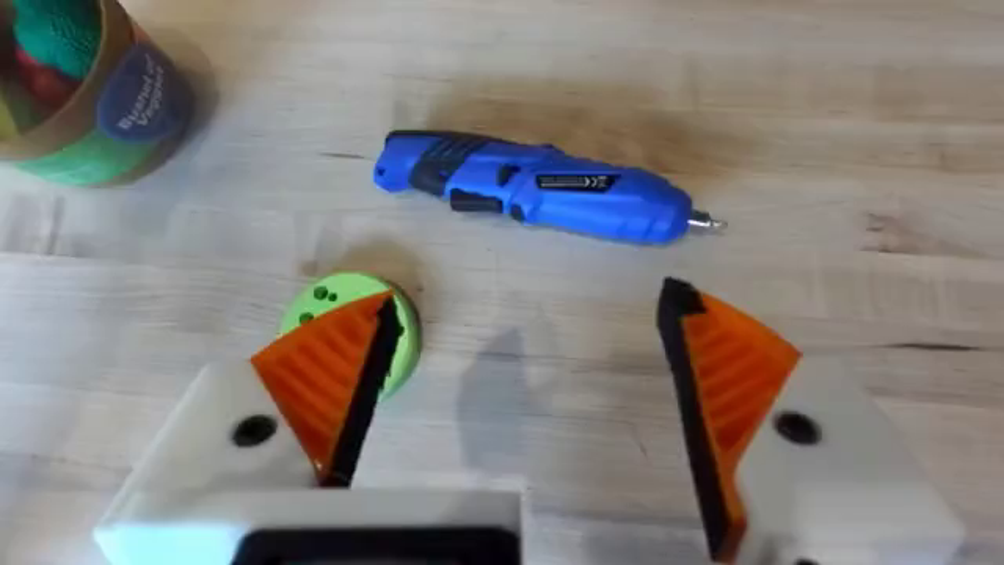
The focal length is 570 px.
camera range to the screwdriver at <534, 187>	0.363 m.
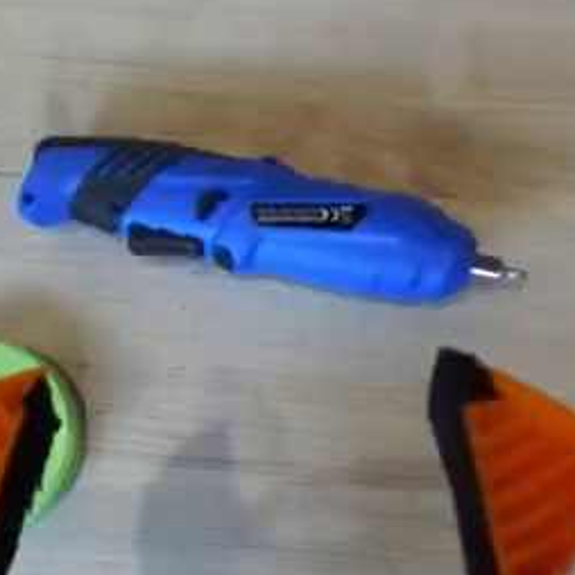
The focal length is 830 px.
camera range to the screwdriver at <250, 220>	0.362 m.
